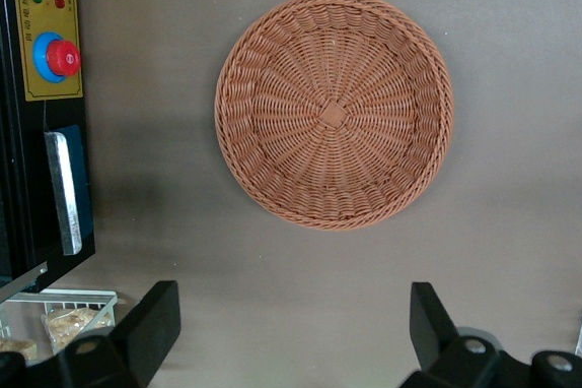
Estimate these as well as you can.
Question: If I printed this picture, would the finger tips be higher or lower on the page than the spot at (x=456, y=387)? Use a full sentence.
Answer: The finger tips are higher in the picture.

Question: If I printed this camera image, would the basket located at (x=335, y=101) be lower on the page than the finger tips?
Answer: No.

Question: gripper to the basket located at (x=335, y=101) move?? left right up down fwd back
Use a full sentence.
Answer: Relative to the gripper's fingertips, the basket located at (x=335, y=101) is positioned 25 mm to the right, 72 mm up and 373 mm forward.

